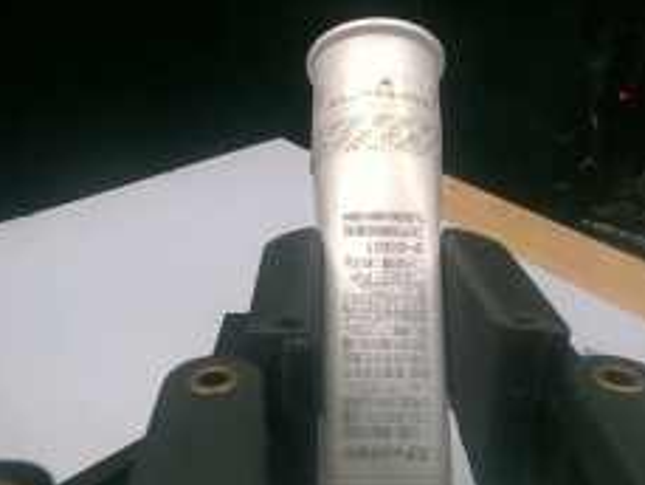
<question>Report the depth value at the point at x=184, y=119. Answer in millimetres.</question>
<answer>That's 857 mm.</answer>
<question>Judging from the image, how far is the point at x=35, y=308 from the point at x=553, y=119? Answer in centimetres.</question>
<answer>Best guess: 144.2 cm.</answer>
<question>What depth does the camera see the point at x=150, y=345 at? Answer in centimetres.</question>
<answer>The point at x=150, y=345 sits about 35.2 cm away.</answer>
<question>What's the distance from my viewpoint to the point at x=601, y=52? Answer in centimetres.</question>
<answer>About 177.4 cm.</answer>
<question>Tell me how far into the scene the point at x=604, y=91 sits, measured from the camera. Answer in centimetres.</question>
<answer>Somewhere near 181.5 cm.</answer>
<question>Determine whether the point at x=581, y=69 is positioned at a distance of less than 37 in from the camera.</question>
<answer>No</answer>
